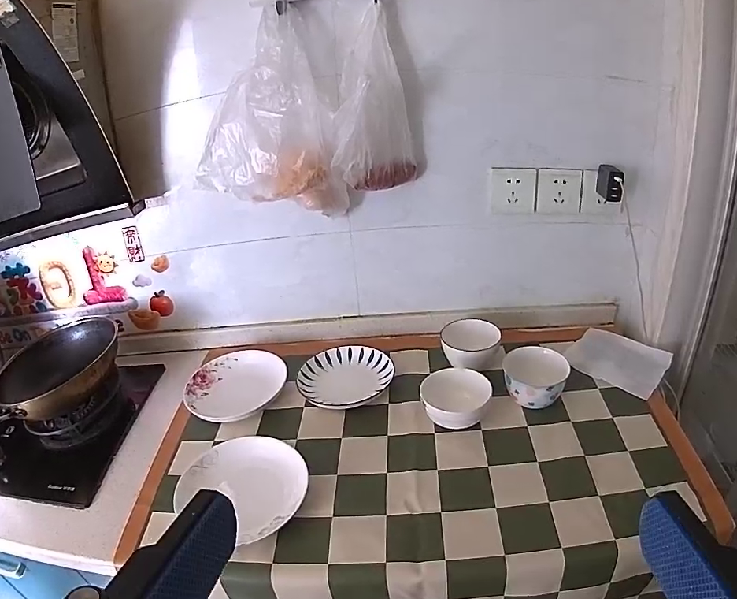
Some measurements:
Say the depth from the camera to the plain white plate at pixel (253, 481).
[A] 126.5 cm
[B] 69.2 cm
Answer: B
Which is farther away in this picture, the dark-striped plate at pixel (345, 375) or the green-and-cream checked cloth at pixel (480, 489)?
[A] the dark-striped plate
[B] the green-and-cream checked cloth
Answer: A
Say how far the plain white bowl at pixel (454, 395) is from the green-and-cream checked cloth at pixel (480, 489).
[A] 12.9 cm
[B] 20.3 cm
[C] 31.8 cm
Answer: B
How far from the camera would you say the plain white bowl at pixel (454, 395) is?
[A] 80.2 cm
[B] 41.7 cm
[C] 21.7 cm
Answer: A
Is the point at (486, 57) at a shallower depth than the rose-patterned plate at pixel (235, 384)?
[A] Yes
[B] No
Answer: A
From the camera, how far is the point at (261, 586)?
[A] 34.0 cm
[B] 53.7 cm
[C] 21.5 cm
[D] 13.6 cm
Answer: B
